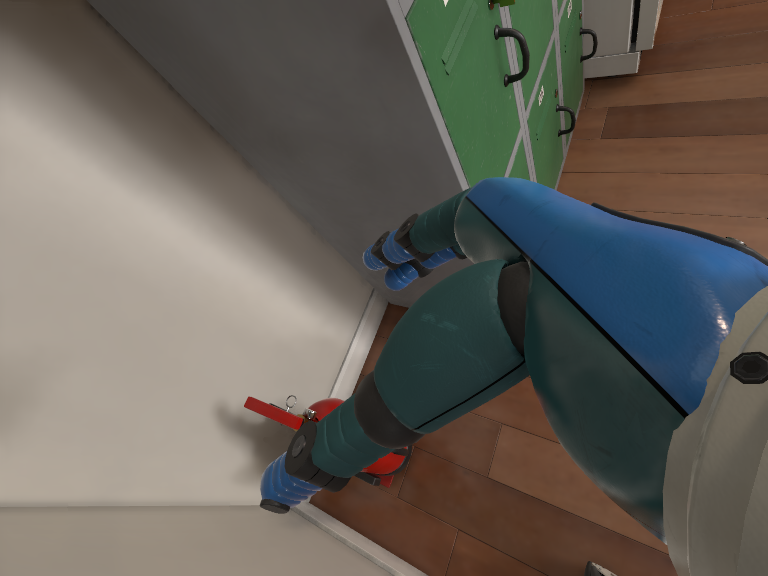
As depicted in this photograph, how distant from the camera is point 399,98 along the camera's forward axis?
19.61 inches

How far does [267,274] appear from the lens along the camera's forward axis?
3.032 feet

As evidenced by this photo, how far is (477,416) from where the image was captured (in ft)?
3.580

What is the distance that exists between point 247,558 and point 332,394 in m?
0.519

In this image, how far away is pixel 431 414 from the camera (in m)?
0.094

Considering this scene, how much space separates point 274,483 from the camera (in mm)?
127

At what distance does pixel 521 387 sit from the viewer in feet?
3.533

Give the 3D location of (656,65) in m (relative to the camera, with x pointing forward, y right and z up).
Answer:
(1.351, 0.935, 0.763)

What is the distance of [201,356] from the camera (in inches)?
32.02

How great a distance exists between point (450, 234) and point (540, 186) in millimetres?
41

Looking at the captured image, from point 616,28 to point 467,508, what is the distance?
4.872 ft

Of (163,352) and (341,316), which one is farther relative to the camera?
(341,316)

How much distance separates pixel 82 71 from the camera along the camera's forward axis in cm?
57.3

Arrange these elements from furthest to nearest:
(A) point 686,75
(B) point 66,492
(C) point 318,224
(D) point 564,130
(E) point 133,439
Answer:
(A) point 686,75 → (D) point 564,130 → (C) point 318,224 → (E) point 133,439 → (B) point 66,492

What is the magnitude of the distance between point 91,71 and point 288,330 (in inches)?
25.03

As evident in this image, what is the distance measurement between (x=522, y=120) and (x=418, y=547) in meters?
1.053

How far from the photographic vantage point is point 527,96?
828mm

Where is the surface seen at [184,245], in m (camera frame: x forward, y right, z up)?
(0.744, -0.377, 0.080)

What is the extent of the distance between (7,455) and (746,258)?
83.0 cm

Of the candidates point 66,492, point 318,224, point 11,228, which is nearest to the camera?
point 11,228

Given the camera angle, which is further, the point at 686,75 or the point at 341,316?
the point at 686,75

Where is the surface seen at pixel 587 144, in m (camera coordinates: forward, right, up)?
(1.328, 0.686, 0.484)

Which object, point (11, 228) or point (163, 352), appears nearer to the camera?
point (11, 228)
